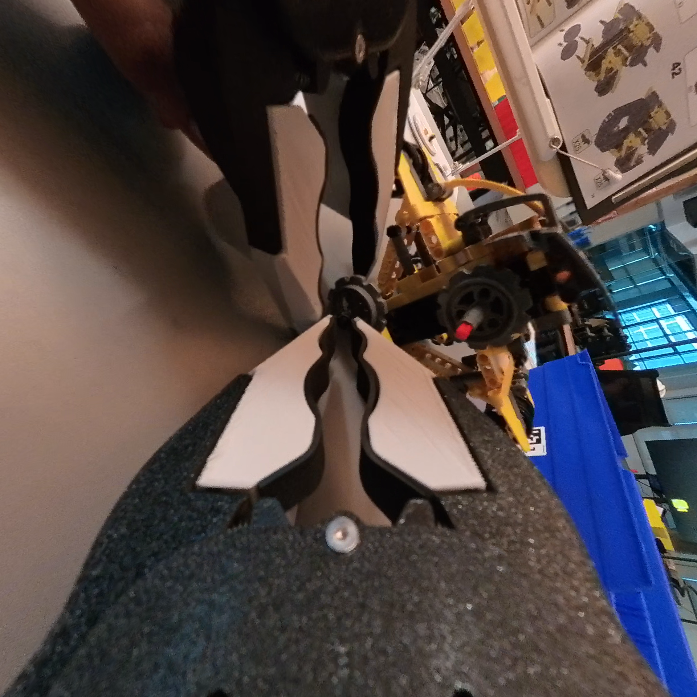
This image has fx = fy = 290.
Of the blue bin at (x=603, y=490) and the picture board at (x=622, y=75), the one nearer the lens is the blue bin.
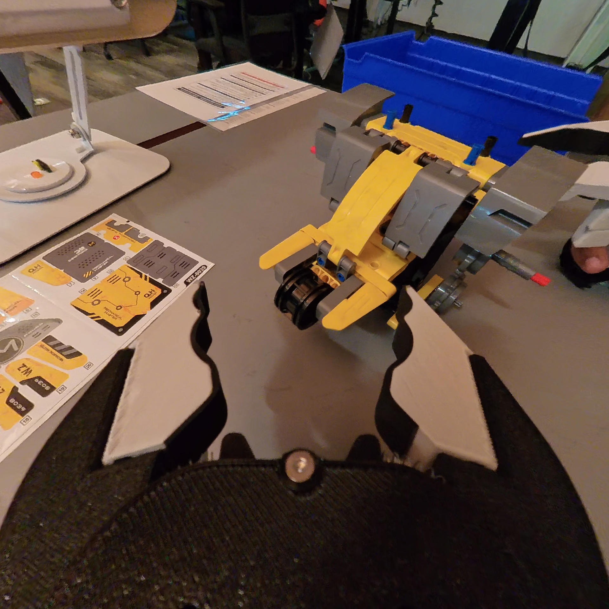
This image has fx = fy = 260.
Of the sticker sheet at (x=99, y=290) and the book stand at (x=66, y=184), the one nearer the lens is the sticker sheet.
